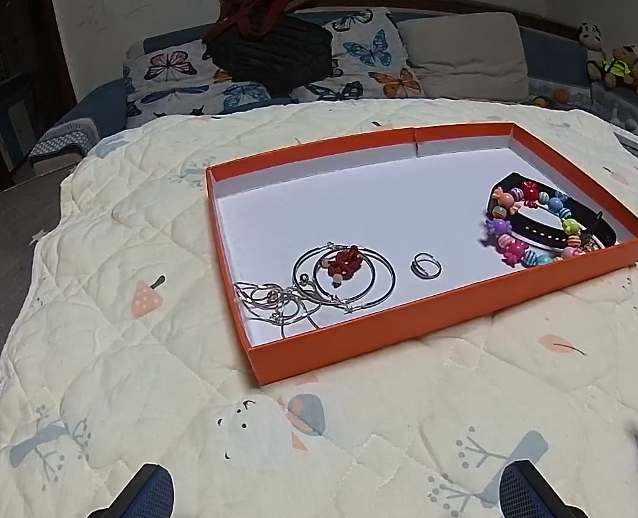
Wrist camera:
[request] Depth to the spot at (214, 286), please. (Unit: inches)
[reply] 9.7in.
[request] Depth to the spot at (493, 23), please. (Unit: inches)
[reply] 59.8in.
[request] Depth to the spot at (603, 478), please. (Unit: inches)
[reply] 5.1in.
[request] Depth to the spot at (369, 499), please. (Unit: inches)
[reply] 5.5in.
